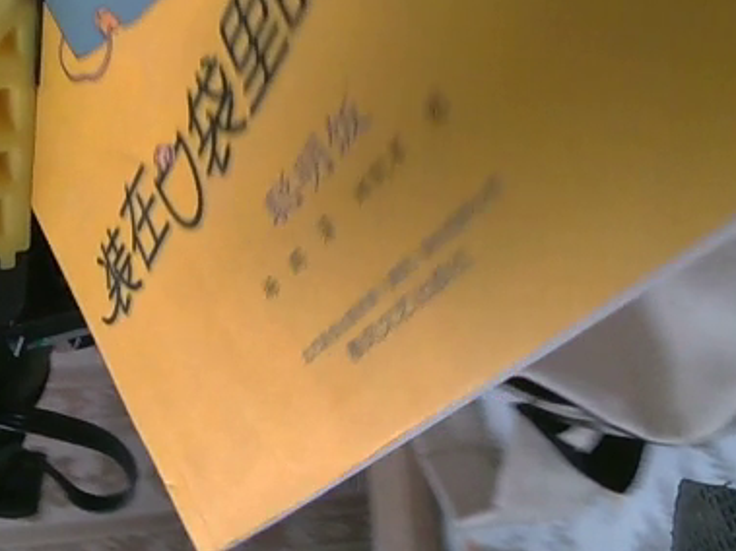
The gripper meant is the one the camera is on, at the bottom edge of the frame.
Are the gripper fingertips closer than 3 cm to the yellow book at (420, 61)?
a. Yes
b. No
b
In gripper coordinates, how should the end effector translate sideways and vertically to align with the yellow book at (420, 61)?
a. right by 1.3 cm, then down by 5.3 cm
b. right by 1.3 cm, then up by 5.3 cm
b
